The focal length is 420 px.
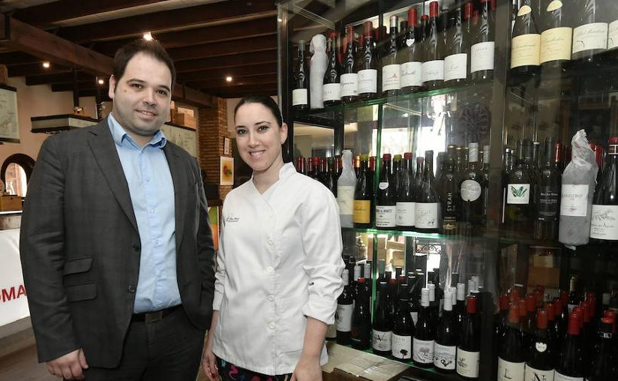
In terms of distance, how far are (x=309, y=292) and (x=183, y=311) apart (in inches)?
18.6

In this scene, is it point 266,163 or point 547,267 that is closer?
point 266,163

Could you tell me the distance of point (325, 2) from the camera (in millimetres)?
1992

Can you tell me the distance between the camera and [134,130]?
1.38m

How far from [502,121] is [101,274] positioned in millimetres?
1379

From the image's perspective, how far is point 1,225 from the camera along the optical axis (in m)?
3.31

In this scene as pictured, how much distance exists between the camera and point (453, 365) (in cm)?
159

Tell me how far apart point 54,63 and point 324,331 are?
5.74 meters

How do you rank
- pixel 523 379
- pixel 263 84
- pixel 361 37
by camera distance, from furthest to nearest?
pixel 263 84 → pixel 361 37 → pixel 523 379

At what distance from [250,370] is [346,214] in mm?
816

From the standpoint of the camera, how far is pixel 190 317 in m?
1.44

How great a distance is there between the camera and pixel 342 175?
78.3 inches

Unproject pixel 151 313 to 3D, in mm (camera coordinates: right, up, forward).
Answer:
(-529, -411, 1357)

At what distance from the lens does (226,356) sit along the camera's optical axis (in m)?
1.39

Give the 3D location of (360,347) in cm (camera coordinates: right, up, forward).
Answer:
(22, -70, 185)

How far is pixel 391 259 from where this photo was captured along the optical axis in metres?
2.01

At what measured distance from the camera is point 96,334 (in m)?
1.25

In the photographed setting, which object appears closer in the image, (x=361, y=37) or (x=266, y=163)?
(x=266, y=163)

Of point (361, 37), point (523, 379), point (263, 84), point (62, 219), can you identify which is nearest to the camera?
point (62, 219)

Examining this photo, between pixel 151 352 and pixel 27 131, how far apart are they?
7.58m

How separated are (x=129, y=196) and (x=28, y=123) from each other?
7.51 metres

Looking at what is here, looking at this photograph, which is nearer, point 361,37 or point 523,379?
point 523,379

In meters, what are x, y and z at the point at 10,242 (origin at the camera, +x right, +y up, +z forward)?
(-2.53, -0.44, 3.40)
